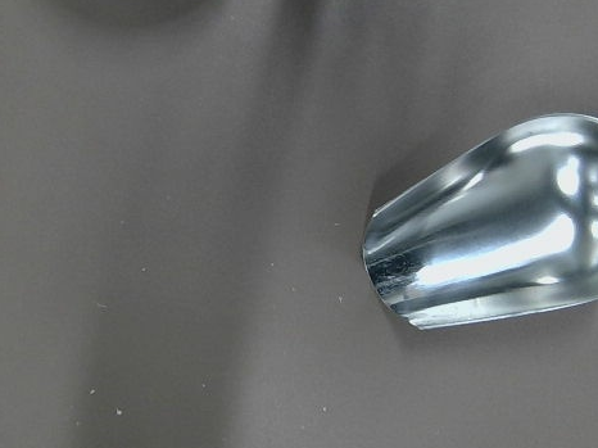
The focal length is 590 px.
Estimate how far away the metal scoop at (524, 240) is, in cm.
30.1
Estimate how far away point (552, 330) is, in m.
0.33
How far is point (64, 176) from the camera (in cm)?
34.3
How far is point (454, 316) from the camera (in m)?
0.32
